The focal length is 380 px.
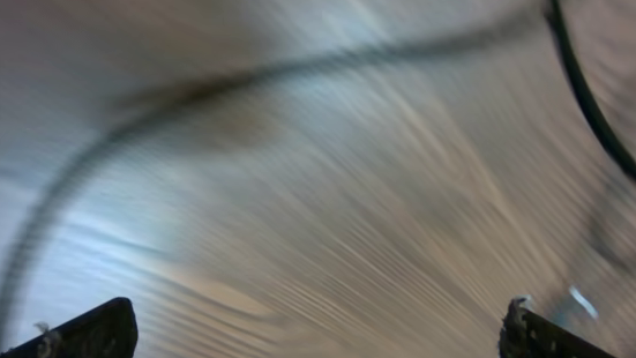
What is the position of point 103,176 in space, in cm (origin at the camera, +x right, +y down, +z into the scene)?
(-10.2, -0.1, 17.8)

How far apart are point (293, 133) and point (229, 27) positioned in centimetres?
5.8

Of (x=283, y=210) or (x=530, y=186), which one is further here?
(x=530, y=186)

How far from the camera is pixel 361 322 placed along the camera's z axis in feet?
0.893

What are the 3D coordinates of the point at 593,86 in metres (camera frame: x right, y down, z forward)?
(0.176, -0.059, 0.236)

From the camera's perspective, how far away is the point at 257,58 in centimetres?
17.4

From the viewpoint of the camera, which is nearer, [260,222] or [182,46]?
[182,46]

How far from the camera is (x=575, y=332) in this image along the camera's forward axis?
367mm

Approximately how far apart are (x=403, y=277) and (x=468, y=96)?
130 millimetres

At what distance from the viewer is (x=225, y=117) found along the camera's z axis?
182 mm

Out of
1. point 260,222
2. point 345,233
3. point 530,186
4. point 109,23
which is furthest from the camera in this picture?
point 530,186

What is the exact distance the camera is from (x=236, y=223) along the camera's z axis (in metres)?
0.208

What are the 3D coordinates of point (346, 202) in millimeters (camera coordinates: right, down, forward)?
(17, 14, 222)

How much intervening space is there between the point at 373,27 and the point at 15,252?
0.205m

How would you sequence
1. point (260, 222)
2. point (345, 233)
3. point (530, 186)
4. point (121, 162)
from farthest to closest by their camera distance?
1. point (530, 186)
2. point (345, 233)
3. point (260, 222)
4. point (121, 162)

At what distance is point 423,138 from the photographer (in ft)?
0.713

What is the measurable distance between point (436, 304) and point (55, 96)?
10.80 inches

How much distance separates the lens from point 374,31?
0.602 ft

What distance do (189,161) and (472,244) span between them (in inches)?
7.96

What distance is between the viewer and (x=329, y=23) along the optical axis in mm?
176

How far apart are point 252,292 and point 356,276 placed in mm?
69

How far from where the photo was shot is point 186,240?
20.4 cm

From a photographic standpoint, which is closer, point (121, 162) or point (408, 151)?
point (121, 162)
